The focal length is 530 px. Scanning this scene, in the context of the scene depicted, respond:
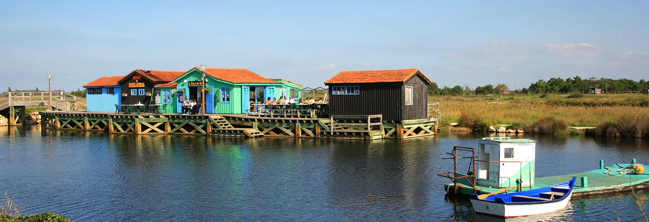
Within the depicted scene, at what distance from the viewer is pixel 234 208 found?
52.0 feet

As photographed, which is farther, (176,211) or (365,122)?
(365,122)

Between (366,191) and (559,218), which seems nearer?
(559,218)

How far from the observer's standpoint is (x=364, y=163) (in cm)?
2328

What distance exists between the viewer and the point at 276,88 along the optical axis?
129ft

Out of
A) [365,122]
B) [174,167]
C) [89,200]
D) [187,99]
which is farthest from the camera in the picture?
[187,99]

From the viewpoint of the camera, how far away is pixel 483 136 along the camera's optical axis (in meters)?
35.2

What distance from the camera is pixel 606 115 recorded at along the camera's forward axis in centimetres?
3685

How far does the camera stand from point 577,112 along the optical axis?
39.8m

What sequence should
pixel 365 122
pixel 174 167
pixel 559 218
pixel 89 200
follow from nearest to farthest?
pixel 559 218, pixel 89 200, pixel 174 167, pixel 365 122

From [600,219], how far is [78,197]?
15838mm

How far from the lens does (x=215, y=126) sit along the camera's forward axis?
36388 mm

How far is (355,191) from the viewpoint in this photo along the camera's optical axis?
58.6 ft

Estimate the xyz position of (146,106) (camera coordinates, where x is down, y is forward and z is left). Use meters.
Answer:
(-0.39, 42.45, 14.41)

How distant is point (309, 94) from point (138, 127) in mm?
17334

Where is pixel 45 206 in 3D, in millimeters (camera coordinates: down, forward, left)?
(2950, 16187, 8623)

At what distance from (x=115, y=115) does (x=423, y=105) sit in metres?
23.5

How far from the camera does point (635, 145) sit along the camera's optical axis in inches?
1108

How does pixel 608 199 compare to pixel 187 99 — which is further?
pixel 187 99

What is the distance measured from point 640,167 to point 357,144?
14819mm

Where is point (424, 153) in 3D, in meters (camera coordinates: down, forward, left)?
(2.09, 26.17, -4.93)

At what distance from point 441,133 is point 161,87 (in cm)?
2136

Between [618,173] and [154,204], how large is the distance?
15.6 meters
